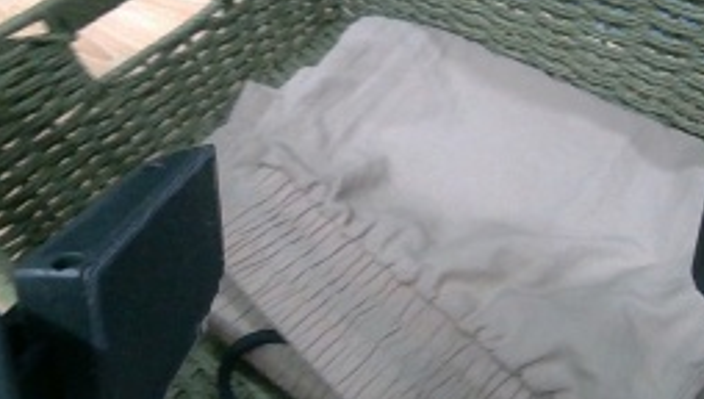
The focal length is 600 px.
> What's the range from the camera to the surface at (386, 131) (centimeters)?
31.3 centimeters
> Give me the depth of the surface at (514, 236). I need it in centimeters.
25.0 centimeters
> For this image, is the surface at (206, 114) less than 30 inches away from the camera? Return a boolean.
True
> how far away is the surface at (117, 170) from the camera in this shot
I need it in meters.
0.333 meters
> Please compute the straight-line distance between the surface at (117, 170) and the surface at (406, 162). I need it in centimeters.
15.5 centimeters
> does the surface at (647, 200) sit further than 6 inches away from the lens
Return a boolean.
True
